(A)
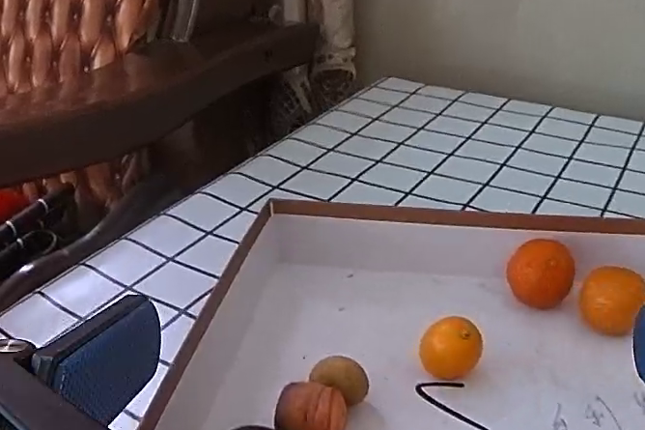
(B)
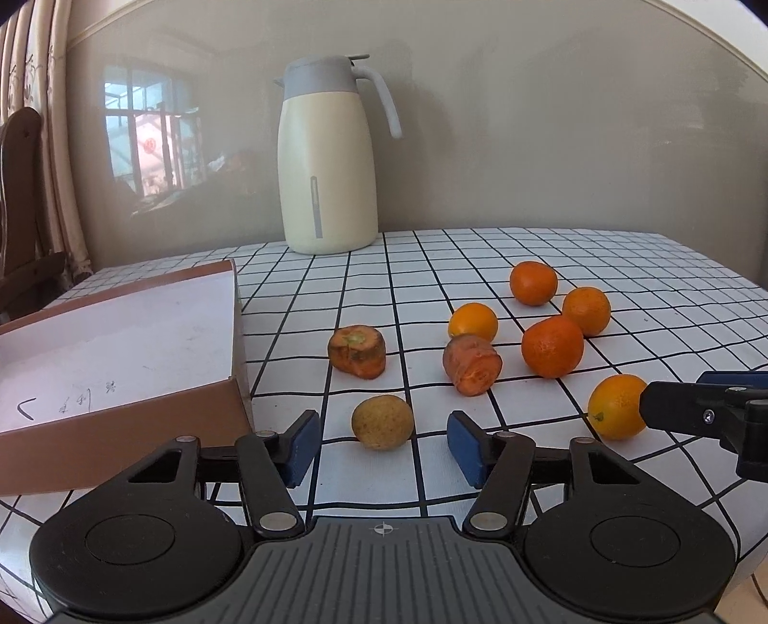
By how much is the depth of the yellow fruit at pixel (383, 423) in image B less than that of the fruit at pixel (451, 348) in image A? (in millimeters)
186 mm.
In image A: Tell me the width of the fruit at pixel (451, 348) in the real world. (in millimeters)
32 mm.
